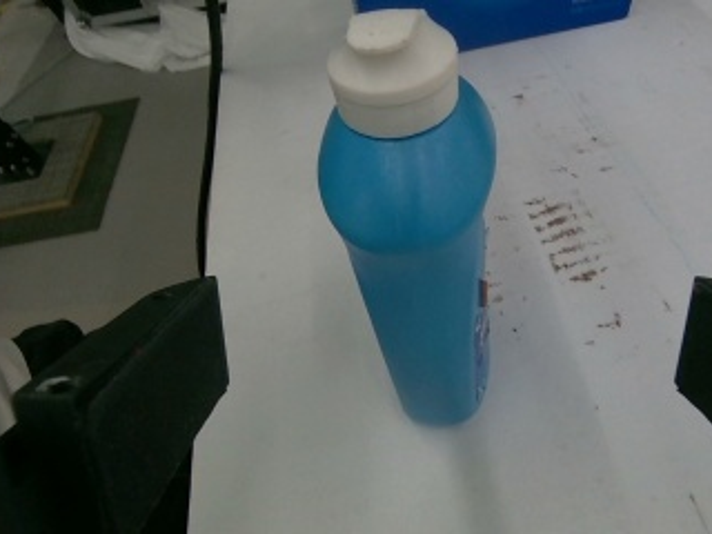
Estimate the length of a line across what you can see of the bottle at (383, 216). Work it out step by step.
Actual span ≈ 4.1 cm
Opposite edges: (330, 216), (481, 216)
Apparent span = 481 - 330 = 151 px
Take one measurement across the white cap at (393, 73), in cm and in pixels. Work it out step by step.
Actual span ≈ 3.0 cm
Opposite edges: (330, 73), (457, 73)
Apparent span = 457 - 330 = 127 px
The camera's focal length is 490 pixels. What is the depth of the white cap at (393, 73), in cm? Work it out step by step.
Depth = focal length · actual span / apparent span = 490 · 3.0 / 127 = 11.6 cm
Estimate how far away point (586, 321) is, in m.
0.28
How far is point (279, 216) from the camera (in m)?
0.35
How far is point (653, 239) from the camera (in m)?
0.30
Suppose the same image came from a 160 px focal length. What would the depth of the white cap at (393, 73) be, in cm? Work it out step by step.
Depth = focal length · actual span / apparent span = 160 · 3.0 / 127 = 3.8 cm
